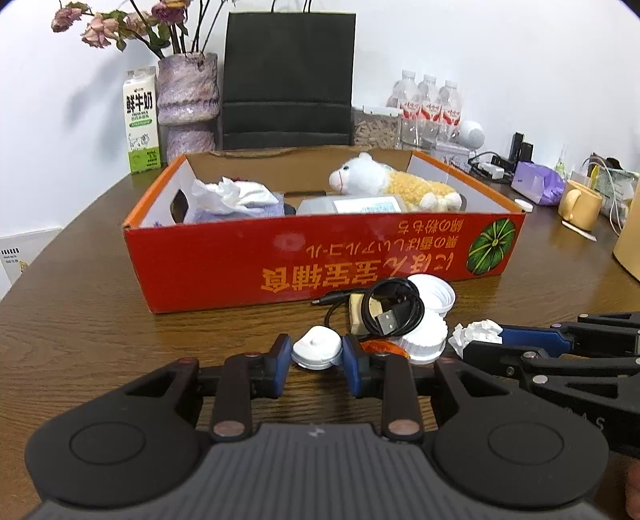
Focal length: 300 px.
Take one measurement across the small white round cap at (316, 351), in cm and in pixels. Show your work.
Real size ≈ 2.6 cm
Edges: (313, 370), (321, 325)
Apparent size = √((321 − 313)² + (370 − 325)²) = 46 px
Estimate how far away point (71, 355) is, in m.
0.155
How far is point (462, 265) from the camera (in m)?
0.242
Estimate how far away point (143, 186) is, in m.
0.465
